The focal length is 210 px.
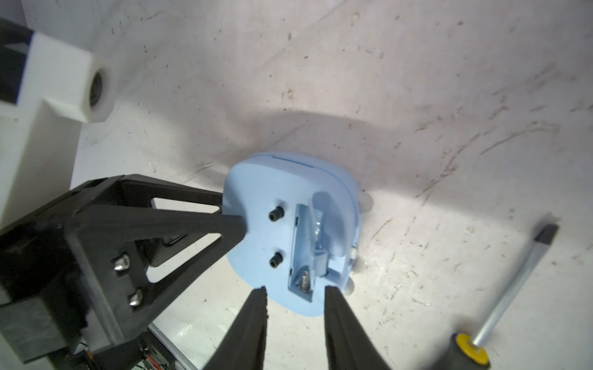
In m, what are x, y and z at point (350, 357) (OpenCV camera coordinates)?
(0.017, 0.049, 0.062)

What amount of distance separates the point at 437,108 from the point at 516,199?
0.180 feet

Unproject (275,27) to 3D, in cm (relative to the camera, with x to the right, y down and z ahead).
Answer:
(-1.1, -9.4, 13.7)

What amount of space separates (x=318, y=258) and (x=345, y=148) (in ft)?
0.213

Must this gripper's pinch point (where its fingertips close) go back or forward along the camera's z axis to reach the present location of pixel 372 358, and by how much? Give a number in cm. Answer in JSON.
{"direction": "back", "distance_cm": 3.6}

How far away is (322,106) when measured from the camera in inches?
5.27

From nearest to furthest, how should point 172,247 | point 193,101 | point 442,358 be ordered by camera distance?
point 442,358, point 172,247, point 193,101

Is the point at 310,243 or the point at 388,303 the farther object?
the point at 388,303

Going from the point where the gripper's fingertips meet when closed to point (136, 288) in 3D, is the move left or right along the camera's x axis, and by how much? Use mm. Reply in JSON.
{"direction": "left", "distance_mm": 83}

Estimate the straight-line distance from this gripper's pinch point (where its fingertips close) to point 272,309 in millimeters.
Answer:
130

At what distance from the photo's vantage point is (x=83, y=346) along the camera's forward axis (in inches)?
4.06

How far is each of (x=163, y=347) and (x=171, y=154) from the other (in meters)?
0.350

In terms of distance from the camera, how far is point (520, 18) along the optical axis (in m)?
0.086

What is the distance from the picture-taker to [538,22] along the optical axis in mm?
84

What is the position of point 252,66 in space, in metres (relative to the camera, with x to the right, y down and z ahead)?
(-0.029, -0.078, 0.152)

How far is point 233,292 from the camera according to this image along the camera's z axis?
9.06 inches

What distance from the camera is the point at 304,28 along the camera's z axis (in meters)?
0.128

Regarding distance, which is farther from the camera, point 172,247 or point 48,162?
point 172,247

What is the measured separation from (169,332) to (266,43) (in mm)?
424

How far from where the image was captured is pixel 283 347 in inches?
8.26

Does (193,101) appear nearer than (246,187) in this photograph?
No

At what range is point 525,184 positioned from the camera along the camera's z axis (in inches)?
3.81

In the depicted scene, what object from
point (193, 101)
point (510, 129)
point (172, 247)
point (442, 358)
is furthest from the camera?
point (193, 101)

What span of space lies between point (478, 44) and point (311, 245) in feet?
0.390

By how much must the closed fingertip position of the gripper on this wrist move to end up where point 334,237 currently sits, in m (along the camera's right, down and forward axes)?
(0.021, -0.023, 0.013)

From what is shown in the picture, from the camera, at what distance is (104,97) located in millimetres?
117

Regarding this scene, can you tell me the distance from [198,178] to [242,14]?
14.2 cm
